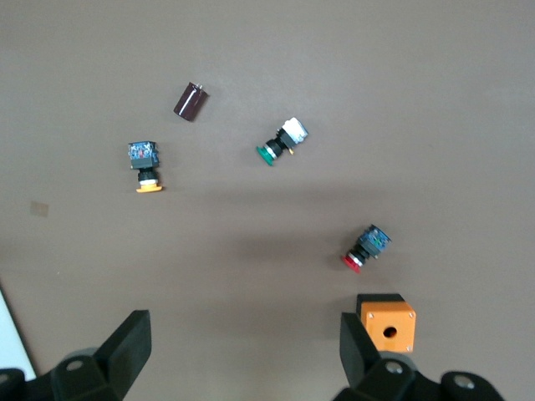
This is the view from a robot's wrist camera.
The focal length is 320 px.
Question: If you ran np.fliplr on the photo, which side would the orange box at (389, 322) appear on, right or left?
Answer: left

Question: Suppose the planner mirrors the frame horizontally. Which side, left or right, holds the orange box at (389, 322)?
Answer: left

